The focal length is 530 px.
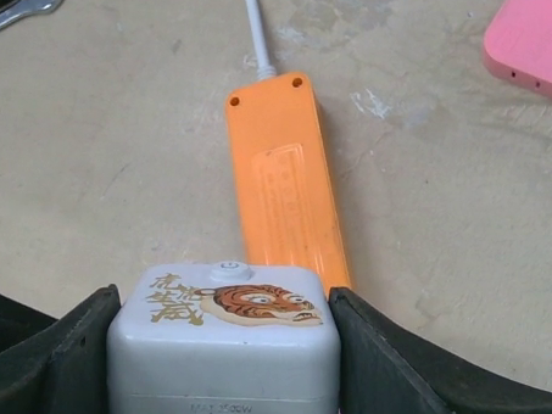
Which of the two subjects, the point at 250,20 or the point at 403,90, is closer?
the point at 403,90

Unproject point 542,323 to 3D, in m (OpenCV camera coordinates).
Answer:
(0.123, 0.054, 0.255)

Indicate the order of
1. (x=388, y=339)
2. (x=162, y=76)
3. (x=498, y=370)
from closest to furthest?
(x=388, y=339) → (x=498, y=370) → (x=162, y=76)

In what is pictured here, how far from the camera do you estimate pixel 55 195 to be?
350 mm

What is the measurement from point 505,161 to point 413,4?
0.107 metres

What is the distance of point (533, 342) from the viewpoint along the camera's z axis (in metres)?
0.254

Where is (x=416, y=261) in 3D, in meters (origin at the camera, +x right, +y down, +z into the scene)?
(0.071, 0.028, 0.277)

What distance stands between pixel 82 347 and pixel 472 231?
21.7 cm

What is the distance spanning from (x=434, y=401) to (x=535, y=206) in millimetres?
219

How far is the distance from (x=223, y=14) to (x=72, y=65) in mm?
119

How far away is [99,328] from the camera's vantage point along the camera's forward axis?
0.389 ft

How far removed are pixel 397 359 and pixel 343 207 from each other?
0.663 feet

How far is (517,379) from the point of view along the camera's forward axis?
0.827 feet

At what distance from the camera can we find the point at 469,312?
264 mm

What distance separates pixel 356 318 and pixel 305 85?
184 millimetres

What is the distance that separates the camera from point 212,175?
320 millimetres

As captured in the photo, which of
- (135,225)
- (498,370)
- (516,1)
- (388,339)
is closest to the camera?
(388,339)

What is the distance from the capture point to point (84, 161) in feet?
1.148

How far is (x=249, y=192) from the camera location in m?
0.278

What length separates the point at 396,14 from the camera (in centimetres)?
31.3

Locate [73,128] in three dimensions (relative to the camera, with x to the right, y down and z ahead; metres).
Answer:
(-0.142, -0.055, 0.359)

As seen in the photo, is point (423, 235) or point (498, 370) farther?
point (423, 235)
